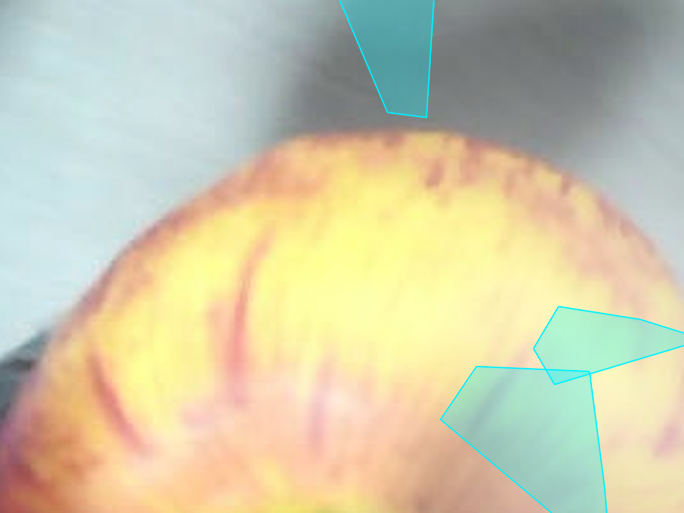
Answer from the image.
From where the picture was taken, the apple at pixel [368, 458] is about 3in away.
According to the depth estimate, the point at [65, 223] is 7in from the camera.
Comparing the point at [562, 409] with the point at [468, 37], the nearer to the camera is the point at [562, 409].
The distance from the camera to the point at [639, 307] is 4in.
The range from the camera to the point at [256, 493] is 3in.
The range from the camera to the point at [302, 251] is 3in.
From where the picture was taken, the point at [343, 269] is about 3in away.
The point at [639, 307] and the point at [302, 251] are 1in apart.
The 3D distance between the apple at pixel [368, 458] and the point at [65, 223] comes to 4in.
